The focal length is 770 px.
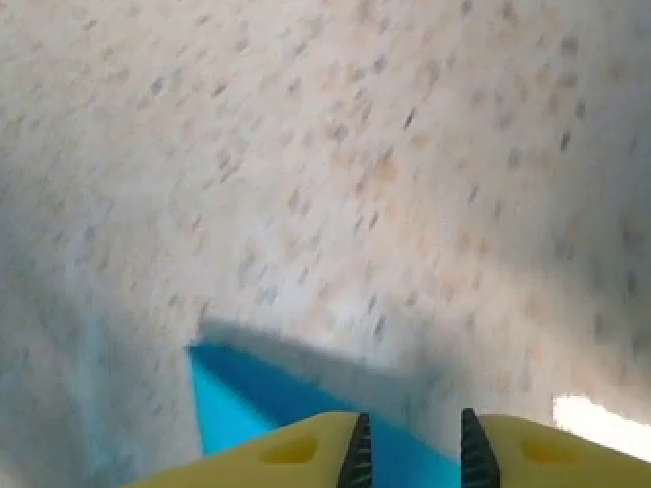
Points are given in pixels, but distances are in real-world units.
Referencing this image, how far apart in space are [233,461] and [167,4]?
0.365 feet

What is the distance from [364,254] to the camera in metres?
0.13

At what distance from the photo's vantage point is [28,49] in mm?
220

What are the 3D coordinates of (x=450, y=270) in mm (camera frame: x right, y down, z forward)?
(20, 4, 119)

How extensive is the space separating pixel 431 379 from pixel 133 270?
0.10 meters

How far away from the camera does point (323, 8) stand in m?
0.12

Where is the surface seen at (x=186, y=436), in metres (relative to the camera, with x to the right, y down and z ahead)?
(-0.034, 0.048, 0.204)

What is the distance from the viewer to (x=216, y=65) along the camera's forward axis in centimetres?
15.3

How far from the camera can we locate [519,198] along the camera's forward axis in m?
0.11

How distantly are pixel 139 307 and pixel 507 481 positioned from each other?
0.15m

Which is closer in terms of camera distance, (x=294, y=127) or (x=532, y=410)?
(x=532, y=410)

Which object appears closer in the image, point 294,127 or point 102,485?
point 294,127

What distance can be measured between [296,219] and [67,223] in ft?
0.35

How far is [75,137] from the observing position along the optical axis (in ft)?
0.69

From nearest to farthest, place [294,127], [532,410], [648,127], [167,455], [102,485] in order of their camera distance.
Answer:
[648,127] < [532,410] < [294,127] < [167,455] < [102,485]

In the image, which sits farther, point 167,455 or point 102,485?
point 102,485

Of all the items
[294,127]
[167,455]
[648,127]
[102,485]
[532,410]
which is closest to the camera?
[648,127]

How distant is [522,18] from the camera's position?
0.318ft

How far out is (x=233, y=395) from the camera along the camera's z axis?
17.1 cm

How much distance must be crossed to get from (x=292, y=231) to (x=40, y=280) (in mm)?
139

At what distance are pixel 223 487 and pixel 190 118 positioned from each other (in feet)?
0.34

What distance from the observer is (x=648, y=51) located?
0.09 meters

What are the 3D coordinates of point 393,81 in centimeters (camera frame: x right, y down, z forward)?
(1.1, -2.5, 11.8)
